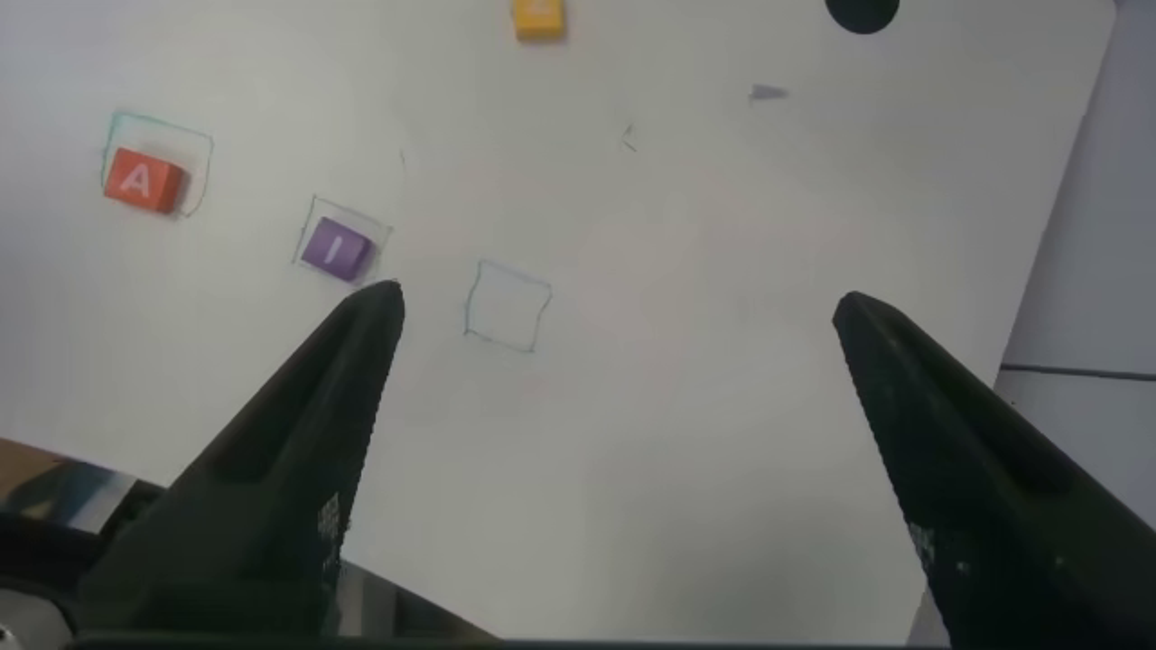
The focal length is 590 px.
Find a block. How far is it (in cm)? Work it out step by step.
Position in the image: (147, 179)
Endpoints: (136, 204), (152, 158)
Size in pixels = √((152 - 136)² + (204 - 158)²) = 49 px
Actual size ≈ 2.8 cm
Depth = focal length × actual size / size in pixels = 590 × 2.8 / 49 = 33.7 cm
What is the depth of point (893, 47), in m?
0.422
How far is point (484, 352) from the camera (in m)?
0.385
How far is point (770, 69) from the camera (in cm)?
40.9
